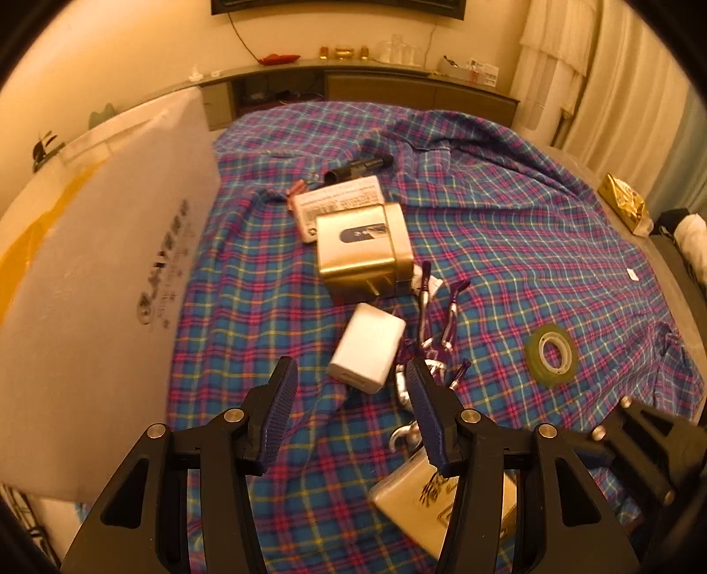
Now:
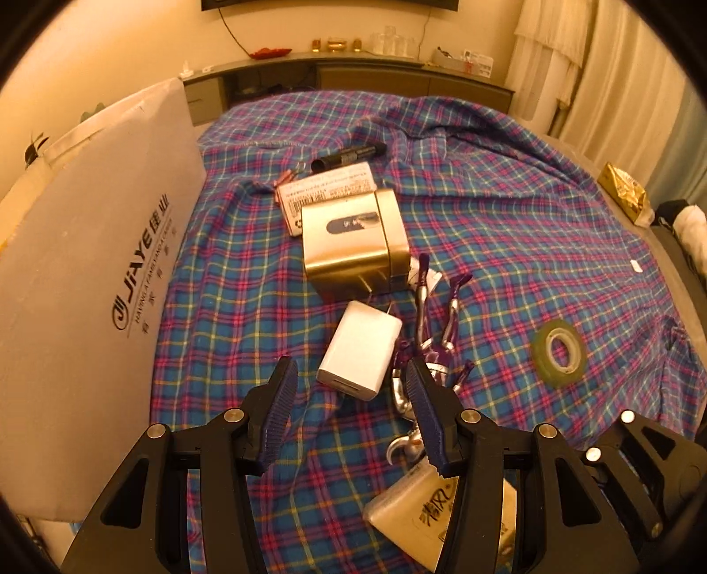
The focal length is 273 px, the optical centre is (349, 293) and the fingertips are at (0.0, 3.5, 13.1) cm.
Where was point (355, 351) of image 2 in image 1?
[362, 348]
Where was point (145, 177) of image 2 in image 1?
[167, 183]
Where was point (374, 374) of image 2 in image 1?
[379, 368]
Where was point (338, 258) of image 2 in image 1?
[349, 264]
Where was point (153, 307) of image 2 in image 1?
[173, 304]
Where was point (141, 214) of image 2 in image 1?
[163, 218]
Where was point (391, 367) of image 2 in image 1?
[395, 363]
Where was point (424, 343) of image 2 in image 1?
[425, 342]
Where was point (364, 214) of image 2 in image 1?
[373, 225]
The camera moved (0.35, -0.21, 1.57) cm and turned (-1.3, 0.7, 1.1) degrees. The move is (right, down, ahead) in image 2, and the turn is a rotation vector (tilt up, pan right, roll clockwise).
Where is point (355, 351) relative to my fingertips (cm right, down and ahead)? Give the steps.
Same point in image 1: (362, 348)
Lens distortion: small
Corrected for the turn = (362, 348) rotated by (1.3, -0.7, -1.1) degrees = (360, 341)
Shift in y = 341 − 351 = -10 px
Pixels from centre = 341 − 293 = 48 px
Depth = (focal length × move down − pixels from centre × move ahead) / shift = (273 × (-0.21) − 48 × 1.57) / (-10) = (-57.33 − 75.36) / (-10) = -132.69 / (-10) = 13.3 cm
Right of the camera = (x − centre x) × depth / focal length = (355 − 349) × 13.3 / 273 = 0.3 cm
Down from the camera = (y − centre y) × depth / focal length = (351 − 293) × 13.3 / 273 = 2.8 cm
From the fingertips = (right, down, depth) − fingertips = (0.3, 2.8, 13.3) − (0.0, 3.5, 13.1) = (0.3, -0.7, 0.2) cm
Between the fingers? yes
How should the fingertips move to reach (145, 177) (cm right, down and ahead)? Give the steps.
Same point in image 1: (167, 183)
Lens distortion: too large to triangulate
Estimated depth ≈ 12.4 cm
Right of the camera ≈ -12.8 cm
Down from the camera ≈ -7.2 cm
From the fingertips = (right, down, depth) − fingertips = (-12.8, -7.2, 12.4) − (0.0, 3.5, 13.1) = (-12.8, -10.7, -0.7) cm
Between the fingers? no
